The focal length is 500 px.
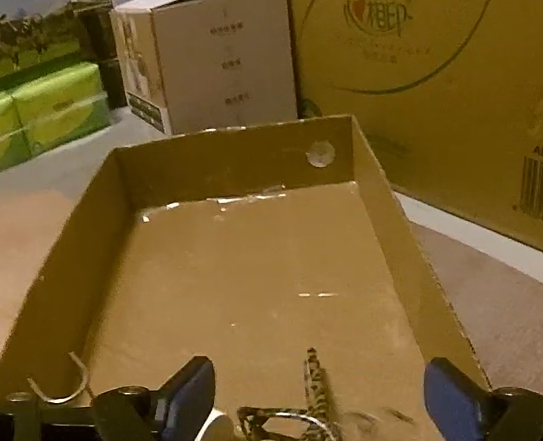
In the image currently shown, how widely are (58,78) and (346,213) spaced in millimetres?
466

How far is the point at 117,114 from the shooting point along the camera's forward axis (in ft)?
2.44

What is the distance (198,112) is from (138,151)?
0.204ft

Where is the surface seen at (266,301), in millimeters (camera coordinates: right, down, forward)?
(-4, 52, 325)

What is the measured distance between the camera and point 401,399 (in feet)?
0.79

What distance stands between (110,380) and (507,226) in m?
0.29

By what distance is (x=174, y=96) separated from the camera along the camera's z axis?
1.368 feet

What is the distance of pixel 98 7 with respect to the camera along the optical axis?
70.0 cm

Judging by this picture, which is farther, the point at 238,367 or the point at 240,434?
the point at 238,367

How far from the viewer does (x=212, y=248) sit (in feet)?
1.27

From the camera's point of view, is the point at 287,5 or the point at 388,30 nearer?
the point at 388,30

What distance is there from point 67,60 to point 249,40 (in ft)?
1.25

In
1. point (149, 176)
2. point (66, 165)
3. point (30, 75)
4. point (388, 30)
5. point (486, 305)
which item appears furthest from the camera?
point (30, 75)

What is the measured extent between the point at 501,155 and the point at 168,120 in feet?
0.88

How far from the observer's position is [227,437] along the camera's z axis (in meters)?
0.22

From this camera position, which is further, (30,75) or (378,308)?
(30,75)

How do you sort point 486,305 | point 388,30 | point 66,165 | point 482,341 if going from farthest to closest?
1. point 66,165
2. point 388,30
3. point 486,305
4. point 482,341

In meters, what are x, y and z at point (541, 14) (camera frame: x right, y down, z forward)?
(0.158, -0.127, 0.256)

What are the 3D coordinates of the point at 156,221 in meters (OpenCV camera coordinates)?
(-0.099, 0.000, 0.433)

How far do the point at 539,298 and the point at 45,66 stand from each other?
68.4cm

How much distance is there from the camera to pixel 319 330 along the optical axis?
296 millimetres

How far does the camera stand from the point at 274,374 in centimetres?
27.2

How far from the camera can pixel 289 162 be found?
436 millimetres
